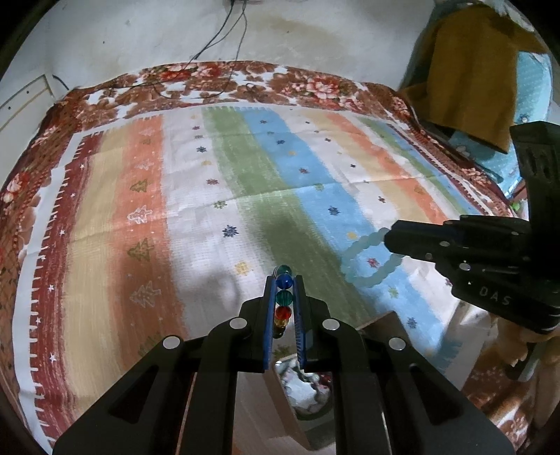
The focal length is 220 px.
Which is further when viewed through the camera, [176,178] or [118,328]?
[176,178]

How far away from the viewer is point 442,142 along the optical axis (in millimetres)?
887

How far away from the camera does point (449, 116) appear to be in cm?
80.5

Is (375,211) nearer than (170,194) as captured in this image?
No

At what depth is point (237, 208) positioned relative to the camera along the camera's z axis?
331 mm

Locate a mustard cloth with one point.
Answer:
(469, 70)

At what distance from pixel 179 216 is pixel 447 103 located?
54.29 inches

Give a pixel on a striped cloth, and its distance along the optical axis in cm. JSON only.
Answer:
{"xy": [245, 182], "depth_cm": 37.3}

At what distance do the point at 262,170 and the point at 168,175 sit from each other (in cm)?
18.1

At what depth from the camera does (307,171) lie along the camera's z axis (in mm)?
435

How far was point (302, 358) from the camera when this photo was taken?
0.067m

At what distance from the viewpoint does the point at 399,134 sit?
2.734 ft

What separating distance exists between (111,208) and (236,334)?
0.341m

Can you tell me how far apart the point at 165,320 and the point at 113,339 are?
7.5cm

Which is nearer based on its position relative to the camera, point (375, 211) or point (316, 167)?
point (375, 211)

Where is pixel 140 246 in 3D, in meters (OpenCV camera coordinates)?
(-0.196, 0.022, 0.248)

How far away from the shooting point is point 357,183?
0.453 metres

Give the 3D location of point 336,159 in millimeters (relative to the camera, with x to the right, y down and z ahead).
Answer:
(130, -177, 496)

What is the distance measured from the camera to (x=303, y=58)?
0.847 meters

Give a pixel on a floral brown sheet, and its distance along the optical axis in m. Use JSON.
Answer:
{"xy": [217, 81], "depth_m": 0.681}
